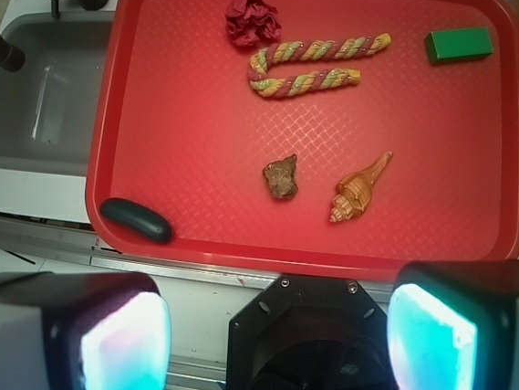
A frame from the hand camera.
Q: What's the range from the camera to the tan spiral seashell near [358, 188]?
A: 25.9 centimeters
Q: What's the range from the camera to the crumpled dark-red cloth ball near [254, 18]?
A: 27.7 centimeters
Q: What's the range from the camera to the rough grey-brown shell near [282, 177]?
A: 26.6 centimeters
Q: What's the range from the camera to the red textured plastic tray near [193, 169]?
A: 28.4 centimeters
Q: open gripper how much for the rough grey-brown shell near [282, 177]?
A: 2.8 centimeters
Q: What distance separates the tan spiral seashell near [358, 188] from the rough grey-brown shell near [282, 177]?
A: 6.7 centimeters
